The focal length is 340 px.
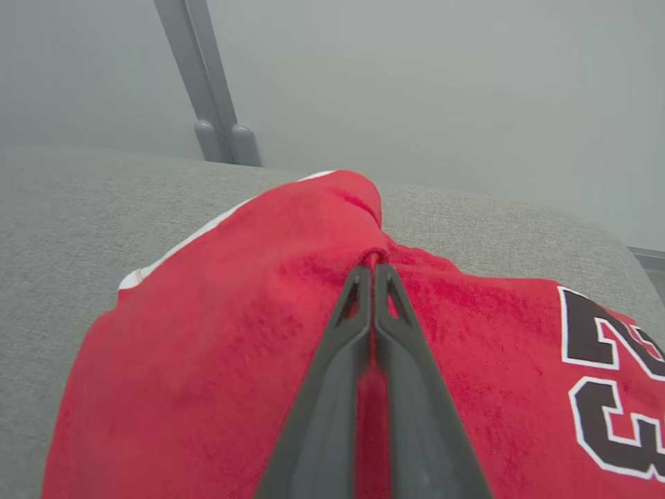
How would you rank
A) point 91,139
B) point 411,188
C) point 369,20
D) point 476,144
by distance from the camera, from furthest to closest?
point 91,139, point 476,144, point 369,20, point 411,188

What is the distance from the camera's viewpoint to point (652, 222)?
1.867 feet

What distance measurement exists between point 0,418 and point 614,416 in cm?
31.7

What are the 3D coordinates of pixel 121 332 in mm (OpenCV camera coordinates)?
(-101, 40, 172)

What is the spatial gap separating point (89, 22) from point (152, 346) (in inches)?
24.30

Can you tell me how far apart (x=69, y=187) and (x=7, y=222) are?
0.181ft

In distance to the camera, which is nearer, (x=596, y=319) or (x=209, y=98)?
(x=596, y=319)

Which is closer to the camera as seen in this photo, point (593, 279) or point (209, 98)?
point (593, 279)

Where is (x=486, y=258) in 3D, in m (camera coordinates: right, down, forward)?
(0.123, 0.007, 0.262)

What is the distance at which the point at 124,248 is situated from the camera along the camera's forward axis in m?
0.267

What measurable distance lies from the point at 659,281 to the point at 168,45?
3.466 ft

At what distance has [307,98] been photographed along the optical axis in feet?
1.796

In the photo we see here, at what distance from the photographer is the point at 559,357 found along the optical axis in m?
0.166

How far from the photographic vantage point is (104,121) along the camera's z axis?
683mm

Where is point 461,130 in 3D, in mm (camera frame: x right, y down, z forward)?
(206, -189, 525)

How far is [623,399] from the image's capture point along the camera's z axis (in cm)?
15.4

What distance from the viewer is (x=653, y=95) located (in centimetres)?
41.5

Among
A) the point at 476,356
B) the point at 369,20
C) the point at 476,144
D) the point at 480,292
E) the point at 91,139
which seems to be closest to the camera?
the point at 476,356

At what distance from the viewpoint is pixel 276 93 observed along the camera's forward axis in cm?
55.3

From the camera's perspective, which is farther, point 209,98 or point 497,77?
point 209,98

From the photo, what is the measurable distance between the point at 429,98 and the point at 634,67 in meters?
0.266

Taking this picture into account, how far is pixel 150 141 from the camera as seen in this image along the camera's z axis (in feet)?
2.273

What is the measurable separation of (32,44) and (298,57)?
46.6cm
